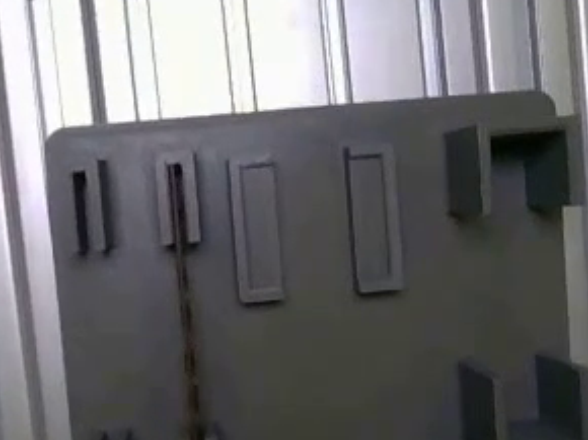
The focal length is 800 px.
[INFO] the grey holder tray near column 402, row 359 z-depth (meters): 0.330
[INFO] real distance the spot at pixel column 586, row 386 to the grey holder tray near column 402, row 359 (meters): 0.068
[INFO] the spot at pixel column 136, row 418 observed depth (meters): 0.316
